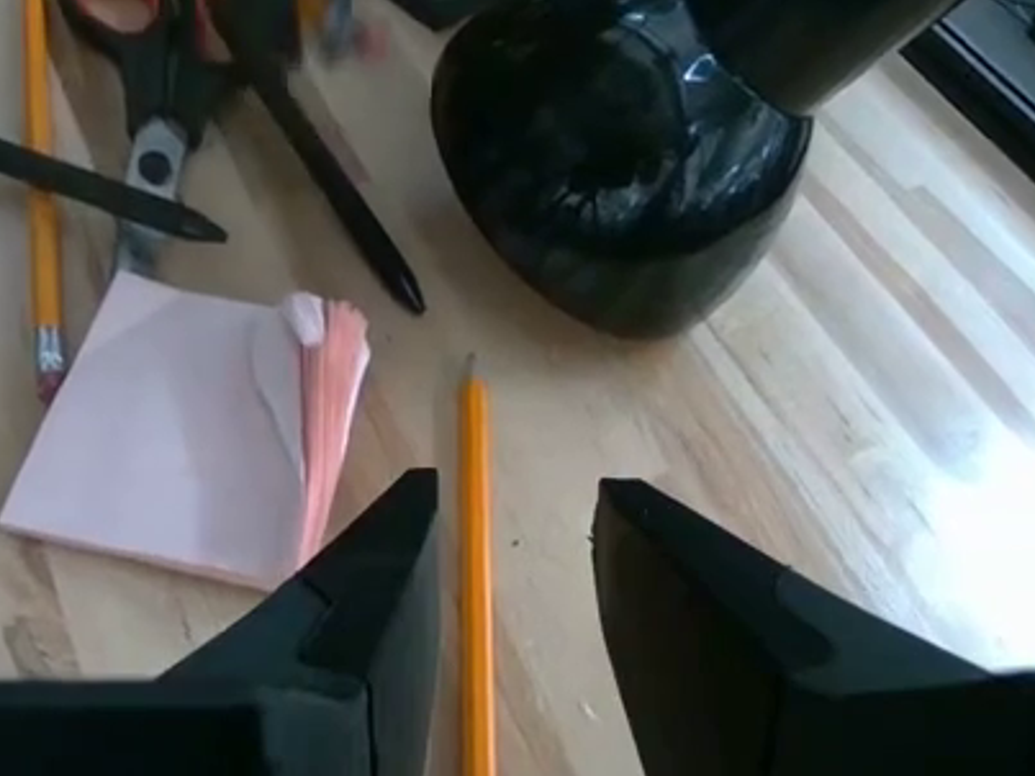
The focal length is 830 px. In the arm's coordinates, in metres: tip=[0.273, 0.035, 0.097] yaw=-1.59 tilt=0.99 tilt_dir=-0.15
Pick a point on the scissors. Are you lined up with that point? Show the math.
Scissors: at (147, 47)
Where the gripper would land, going straight down: (400, 694)
Offset right in the picture ≈ -0.100 m
Offset up in the picture ≈ 0.207 m
Picture right, in the arm's axes = (cos(yaw), sin(yaw)) = (cos(-1.59), sin(-1.59)) = (-0.019, -1.000)
Picture up, in the arm's axes = (-sin(yaw), cos(yaw)) = (1.000, -0.019)
Move = offset right × picture right + offset up × picture up = -0.100 × (-0.019, -1.000) + 0.207 × (1.000, -0.019) = (0.209, 0.096) m
New position = tip + move = (0.273, 0.035) + (0.209, 0.096) = (0.482, 0.131) m
Distance to move = √(0.209² + 0.096²) = 0.230 m
Lined up (within 0.02 m)? 0.230 ≥ 0.02, so no
